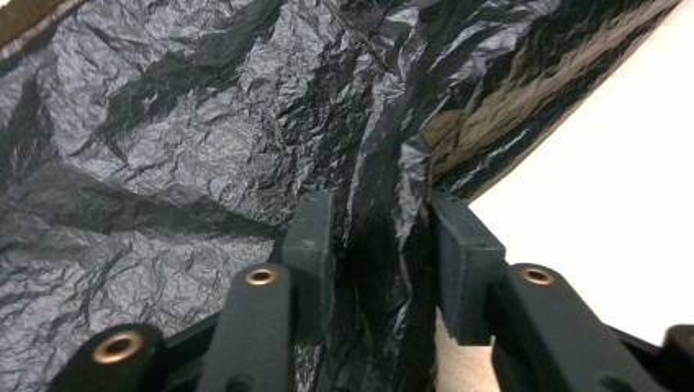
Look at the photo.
### Range to pixel <660, 92> (centimeters)? Number only.
15.4

### What distance separates pixel <642, 175> from the camera (centimeters)? Number only.
14.1

### What is the direct line distance between pixel <550, 178> and pixel <665, 224> (centimeters)? Number only.
4.4

### Please report the distance between the lens and pixel <643, 224>. Answer in centimeters. Number only.
13.4

### Could you estimate how far pixel <563, 218> is from the camera (centimeters)? Number only.
13.6

### how far away is pixel <640, 278> from the camera in this shot
Answer in centimeters. Number only.
12.7

### Based on this photo, what's the distance between pixel <643, 224> and pixel <642, 175> (centimeters)? Number only.
2.1

